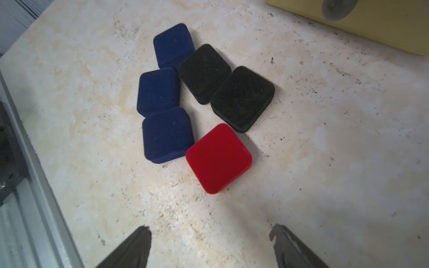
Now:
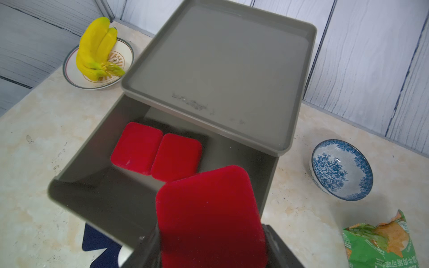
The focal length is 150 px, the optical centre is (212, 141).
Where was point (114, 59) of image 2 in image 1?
out of view
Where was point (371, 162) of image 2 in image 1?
out of view
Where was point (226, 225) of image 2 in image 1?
moved
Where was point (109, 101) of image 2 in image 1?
out of view
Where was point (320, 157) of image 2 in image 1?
out of view
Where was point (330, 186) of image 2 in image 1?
out of view
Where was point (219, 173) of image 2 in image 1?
moved
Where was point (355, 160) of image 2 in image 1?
out of view
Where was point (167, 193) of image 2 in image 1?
moved
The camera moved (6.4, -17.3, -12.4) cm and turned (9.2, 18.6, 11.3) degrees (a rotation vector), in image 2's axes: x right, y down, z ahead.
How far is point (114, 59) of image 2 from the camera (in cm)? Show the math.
Same point in image 1: out of view, so can't triangulate
Depth by eye ≈ 43.9 cm
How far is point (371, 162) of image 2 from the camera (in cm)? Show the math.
Same point in image 1: out of view, so can't triangulate
Depth by eye ≈ 36.3 cm
